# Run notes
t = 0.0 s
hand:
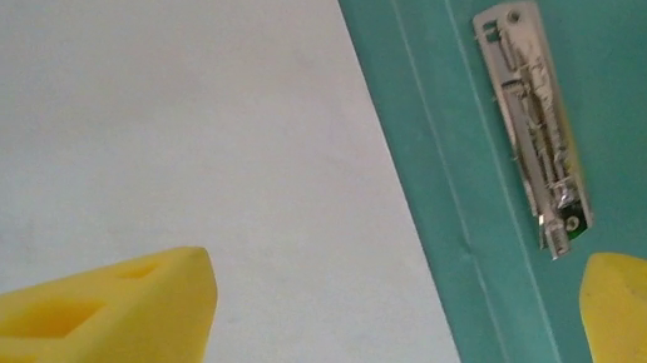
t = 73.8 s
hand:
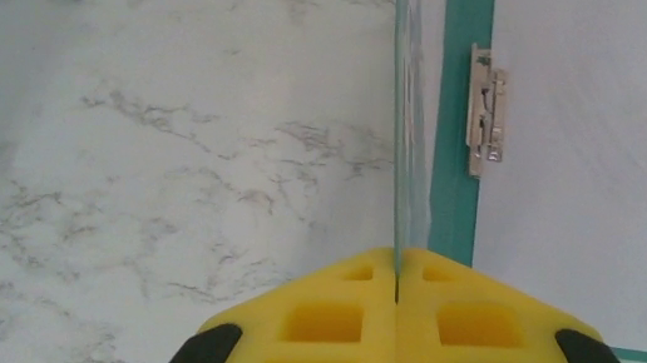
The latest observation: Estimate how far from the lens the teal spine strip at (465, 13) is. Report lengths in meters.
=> approximately 0.375 meters
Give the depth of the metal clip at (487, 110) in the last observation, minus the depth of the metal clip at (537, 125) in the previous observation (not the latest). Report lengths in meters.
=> 0.158 meters
